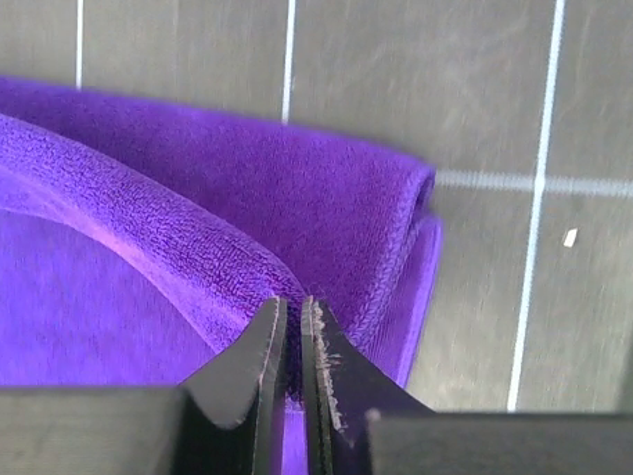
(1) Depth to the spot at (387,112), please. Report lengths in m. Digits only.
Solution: 0.222
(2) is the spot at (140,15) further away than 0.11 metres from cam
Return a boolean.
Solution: true
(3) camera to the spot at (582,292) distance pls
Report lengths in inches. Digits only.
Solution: 8.1
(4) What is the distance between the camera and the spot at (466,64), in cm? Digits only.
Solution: 21.2
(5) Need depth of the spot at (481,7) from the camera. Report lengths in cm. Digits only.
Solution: 20.9
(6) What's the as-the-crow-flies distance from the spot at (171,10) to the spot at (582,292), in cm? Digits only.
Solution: 21.2
